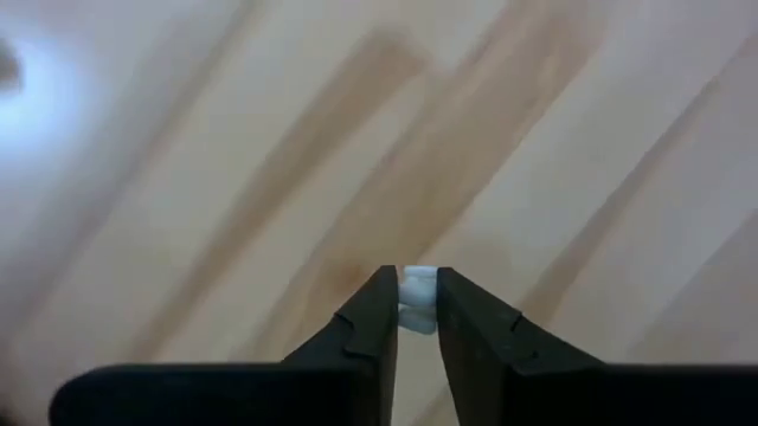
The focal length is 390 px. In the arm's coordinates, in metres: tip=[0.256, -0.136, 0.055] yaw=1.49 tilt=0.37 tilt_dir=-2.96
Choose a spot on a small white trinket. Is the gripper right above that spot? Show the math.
Small white trinket: at (417, 290)
Spot straight below the gripper: (417, 283)
Offset right in the picture: about 0.000 m
Offset up in the picture: about -0.002 m
Picture right, in the arm's axes = (cos(yaw), sin(yaw)) = (cos(1.49), sin(1.49)) = (0.081, 0.997)
Picture up, in the arm's axes = (-sin(yaw), cos(yaw)) = (-0.997, 0.081)
Move = offset right * picture right + offset up * picture up = 0.000 * (0.081, 0.997) + (-0.002) * (-0.997, 0.081) = (0.002, 0.000) m
Goal = tip + move = (0.256, -0.136) + (0.002, 0.000) = (0.258, -0.136) m
Distance to move = sqrt(0.002^2 + 0.000^2) = 0.002 m
Lined up (within 0.02 m)? 0.002 < 0.02, so yes
